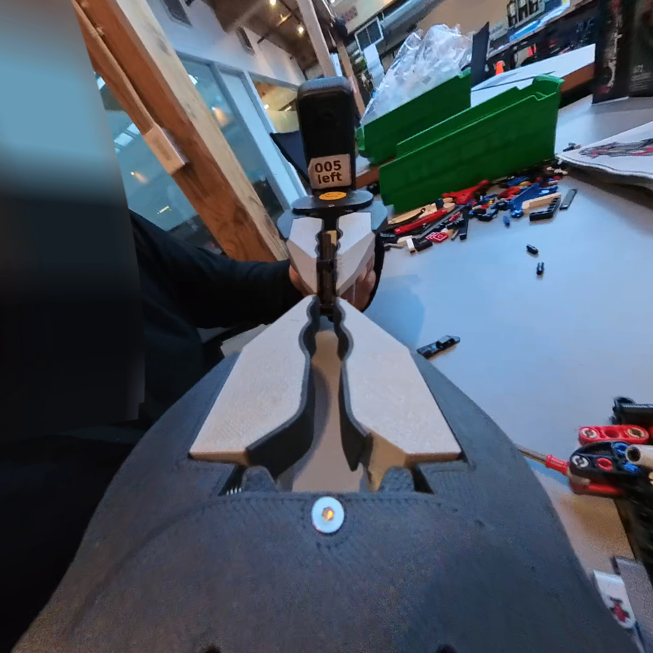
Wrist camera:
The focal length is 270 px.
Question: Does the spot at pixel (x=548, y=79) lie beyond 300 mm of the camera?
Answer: Yep.

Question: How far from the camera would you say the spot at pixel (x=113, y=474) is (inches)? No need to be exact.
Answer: 9

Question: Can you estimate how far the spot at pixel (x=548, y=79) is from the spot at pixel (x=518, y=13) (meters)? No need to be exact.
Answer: 6.08

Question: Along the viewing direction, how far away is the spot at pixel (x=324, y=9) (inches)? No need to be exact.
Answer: 196

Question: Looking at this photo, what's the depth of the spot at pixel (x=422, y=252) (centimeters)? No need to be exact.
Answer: 41

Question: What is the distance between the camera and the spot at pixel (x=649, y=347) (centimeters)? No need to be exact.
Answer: 17

